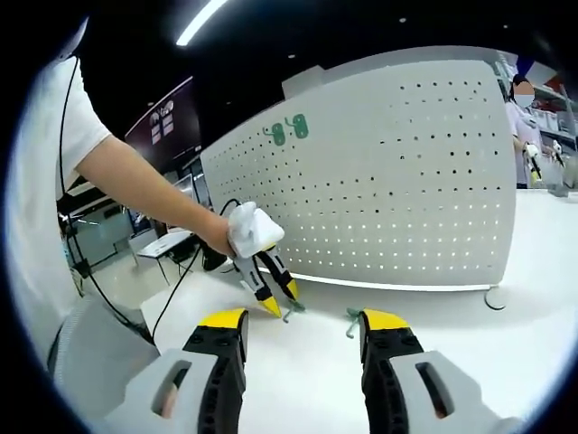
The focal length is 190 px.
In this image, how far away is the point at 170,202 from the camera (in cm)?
24.8

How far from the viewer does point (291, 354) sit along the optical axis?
231 mm

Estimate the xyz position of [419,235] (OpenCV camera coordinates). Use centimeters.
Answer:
(18.7, 2.0, 25.7)

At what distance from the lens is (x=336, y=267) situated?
0.37m

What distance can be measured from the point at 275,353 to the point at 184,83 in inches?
37.16

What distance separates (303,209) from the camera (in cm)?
36.3

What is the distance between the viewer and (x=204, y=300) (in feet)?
1.36

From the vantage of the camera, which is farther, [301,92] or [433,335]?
[301,92]

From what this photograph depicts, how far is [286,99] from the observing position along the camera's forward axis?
262.8 cm

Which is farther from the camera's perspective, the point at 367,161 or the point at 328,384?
the point at 367,161

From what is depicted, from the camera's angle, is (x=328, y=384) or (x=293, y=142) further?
(x=293, y=142)

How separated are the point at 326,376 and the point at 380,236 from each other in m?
0.23

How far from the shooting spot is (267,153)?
36.2cm

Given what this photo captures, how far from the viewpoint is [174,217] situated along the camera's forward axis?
0.26m

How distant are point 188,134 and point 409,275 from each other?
0.82 m

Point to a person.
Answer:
(526, 117)

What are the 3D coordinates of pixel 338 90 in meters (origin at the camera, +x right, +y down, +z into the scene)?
(0.060, -0.206, 0.243)

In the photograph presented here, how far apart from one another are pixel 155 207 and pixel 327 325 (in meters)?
0.33
